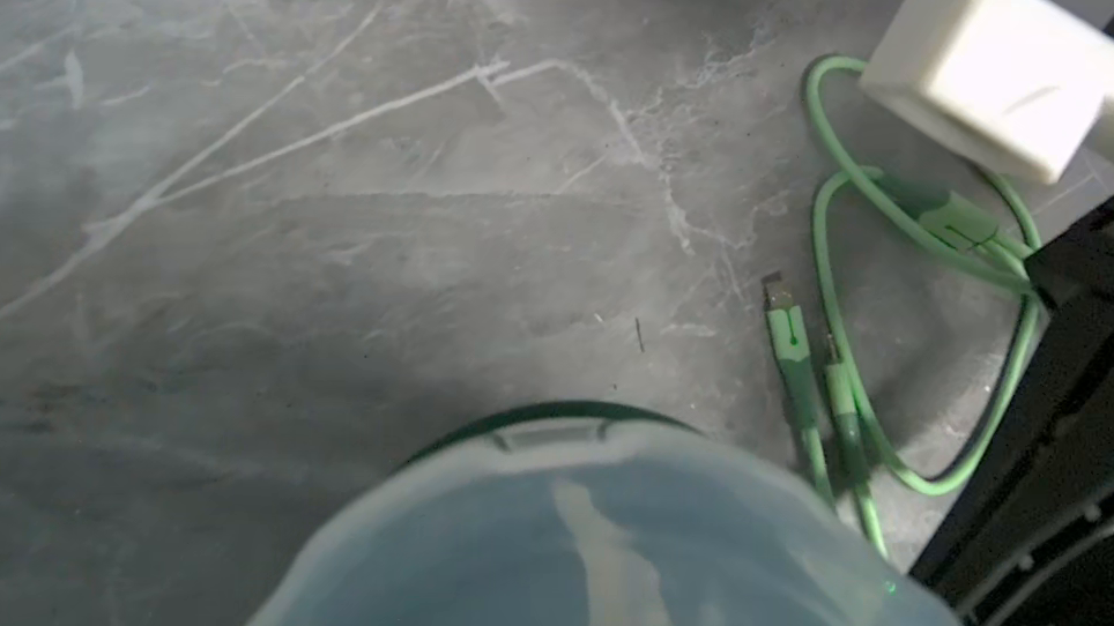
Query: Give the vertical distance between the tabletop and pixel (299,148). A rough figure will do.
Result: 0 centimeters
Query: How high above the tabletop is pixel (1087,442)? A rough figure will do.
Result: 8 centimeters
